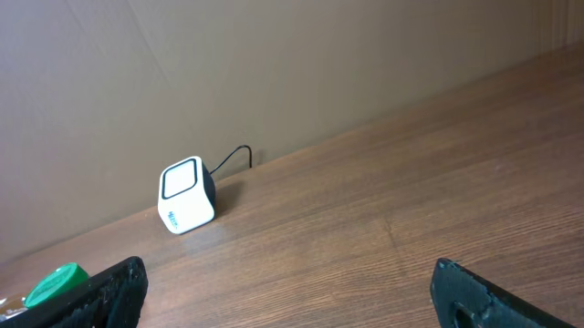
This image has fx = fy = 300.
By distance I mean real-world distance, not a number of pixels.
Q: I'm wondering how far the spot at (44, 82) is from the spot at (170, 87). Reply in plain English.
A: The straight-line distance between the spot at (170, 87) and the spot at (44, 82) is 9.7 inches.
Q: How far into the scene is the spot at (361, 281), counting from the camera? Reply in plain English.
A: The distance between the lens and the spot at (361, 281) is 11.7 inches.
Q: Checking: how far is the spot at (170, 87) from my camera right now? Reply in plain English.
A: The spot at (170, 87) sits 23.2 inches from the camera.
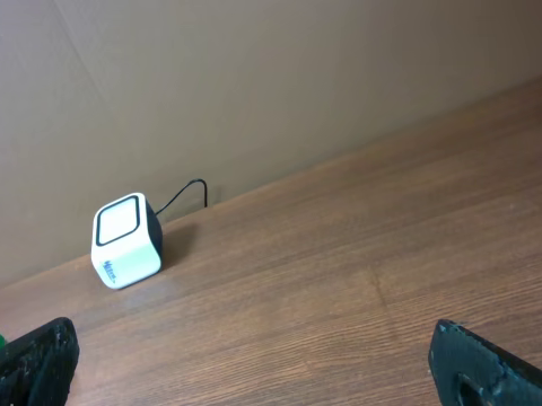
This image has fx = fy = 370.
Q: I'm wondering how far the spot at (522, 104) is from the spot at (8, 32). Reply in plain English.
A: The straight-line distance between the spot at (8, 32) and the spot at (522, 104) is 29.8 inches.
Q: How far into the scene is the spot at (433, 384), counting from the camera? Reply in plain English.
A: The distance between the lens and the spot at (433, 384) is 9.8 inches.
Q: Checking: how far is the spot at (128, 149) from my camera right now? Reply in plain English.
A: The spot at (128, 149) sits 23.9 inches from the camera.
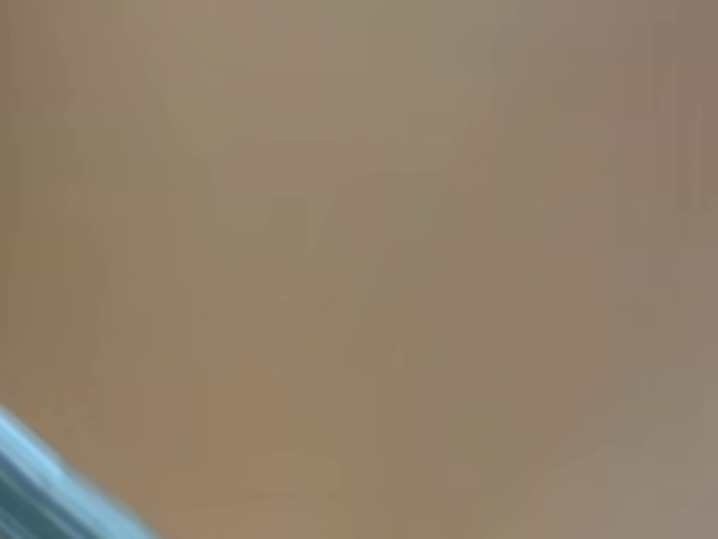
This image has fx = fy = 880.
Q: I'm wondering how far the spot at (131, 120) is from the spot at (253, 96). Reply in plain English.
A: The straight-line distance between the spot at (253, 96) and the spot at (131, 120) is 3.7 inches.
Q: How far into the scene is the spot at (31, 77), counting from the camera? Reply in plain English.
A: The distance between the lens and the spot at (31, 77) is 24.0 inches.
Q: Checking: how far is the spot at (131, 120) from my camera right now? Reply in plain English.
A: The spot at (131, 120) sits 23.4 inches from the camera.
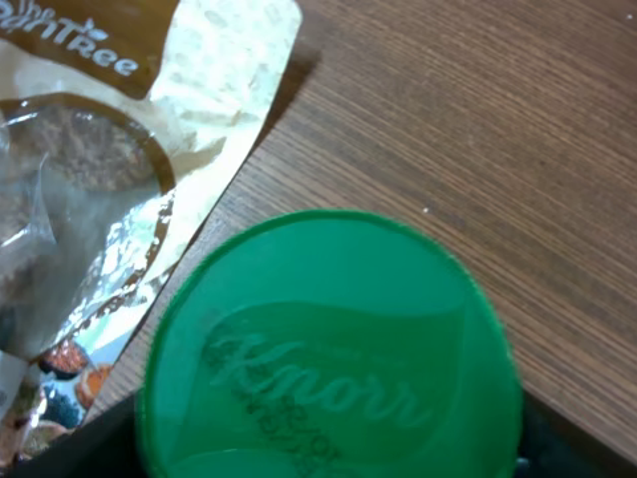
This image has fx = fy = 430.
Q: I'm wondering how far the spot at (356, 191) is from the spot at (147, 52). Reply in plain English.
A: The straight-line distance between the spot at (147, 52) and the spot at (356, 191) is 3.7 inches.
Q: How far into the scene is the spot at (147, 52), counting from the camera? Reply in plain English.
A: The distance between the lens and the spot at (147, 52) is 6.4 inches.
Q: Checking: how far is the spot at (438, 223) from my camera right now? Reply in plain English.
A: The spot at (438, 223) sits 6.6 inches from the camera.
